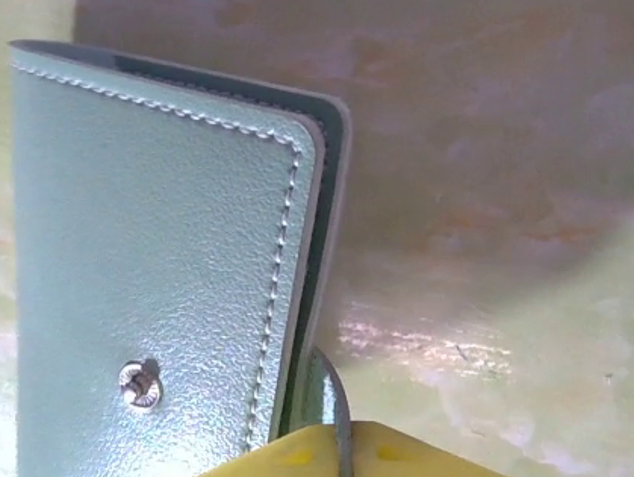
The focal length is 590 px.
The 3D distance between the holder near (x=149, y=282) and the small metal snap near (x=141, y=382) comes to 2.0 cm.
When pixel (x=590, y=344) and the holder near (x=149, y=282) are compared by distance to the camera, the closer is the holder near (x=149, y=282).
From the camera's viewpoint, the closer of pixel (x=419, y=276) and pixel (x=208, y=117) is pixel (x=208, y=117).
